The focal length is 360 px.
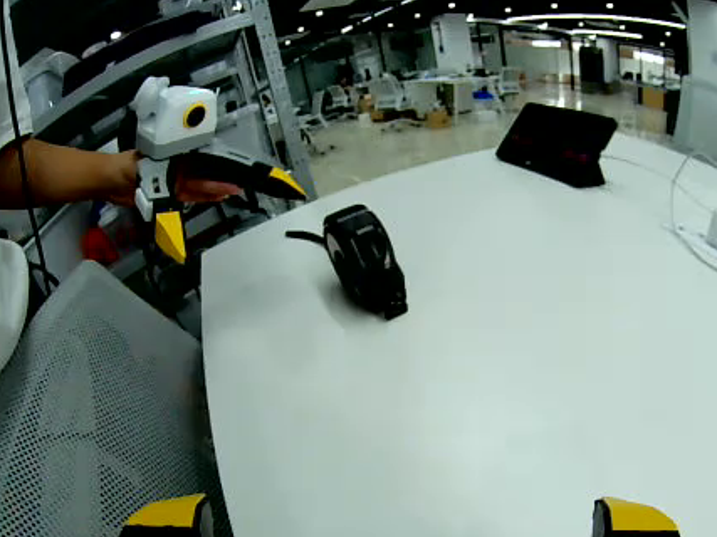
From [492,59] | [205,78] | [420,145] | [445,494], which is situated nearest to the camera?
[445,494]

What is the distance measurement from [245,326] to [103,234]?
979 mm

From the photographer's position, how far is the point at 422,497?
0.548 ft

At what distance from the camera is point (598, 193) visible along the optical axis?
43.9cm

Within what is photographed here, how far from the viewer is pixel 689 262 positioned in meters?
0.270

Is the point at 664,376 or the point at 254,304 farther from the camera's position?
the point at 254,304

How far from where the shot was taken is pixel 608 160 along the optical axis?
561mm

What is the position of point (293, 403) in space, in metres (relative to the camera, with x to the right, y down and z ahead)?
(-0.051, 0.100, 0.251)

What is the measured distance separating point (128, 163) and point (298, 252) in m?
0.246

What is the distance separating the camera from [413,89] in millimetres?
4112

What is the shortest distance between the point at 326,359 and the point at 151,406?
15.9 centimetres

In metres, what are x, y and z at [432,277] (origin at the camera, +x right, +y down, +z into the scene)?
(0.072, 0.009, 0.343)

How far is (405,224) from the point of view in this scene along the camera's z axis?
0.456 m

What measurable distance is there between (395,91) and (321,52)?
172.7 centimetres

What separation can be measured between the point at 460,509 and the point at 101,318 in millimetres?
313

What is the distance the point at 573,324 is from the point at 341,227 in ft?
0.690

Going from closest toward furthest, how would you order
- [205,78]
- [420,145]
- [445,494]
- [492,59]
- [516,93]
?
1. [445,494]
2. [205,78]
3. [420,145]
4. [516,93]
5. [492,59]

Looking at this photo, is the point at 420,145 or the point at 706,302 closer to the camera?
the point at 706,302

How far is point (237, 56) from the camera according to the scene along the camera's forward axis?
1271 millimetres

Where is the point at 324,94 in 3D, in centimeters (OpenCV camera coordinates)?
(-59.0, -276.1, 515.0)

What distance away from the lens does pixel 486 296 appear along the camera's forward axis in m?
0.301

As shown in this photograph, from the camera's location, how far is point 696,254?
0.914 ft

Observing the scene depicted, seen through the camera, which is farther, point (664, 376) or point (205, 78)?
point (205, 78)
